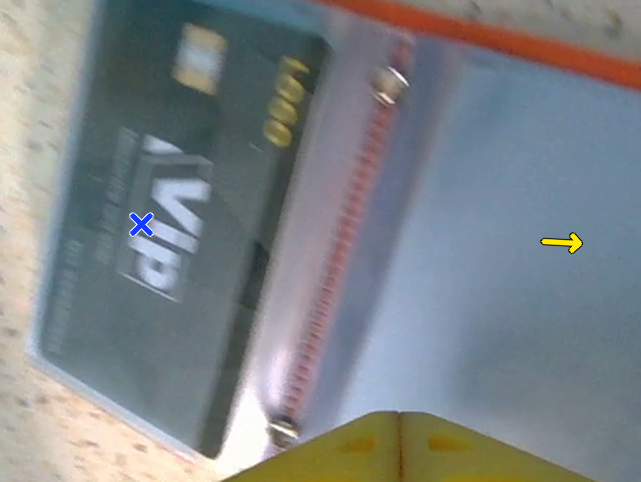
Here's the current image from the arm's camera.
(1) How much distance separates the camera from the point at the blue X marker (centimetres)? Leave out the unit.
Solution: 12.9
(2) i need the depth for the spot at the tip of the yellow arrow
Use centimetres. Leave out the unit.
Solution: 9.4
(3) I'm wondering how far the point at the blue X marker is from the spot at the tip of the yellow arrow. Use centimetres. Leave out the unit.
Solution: 8.5
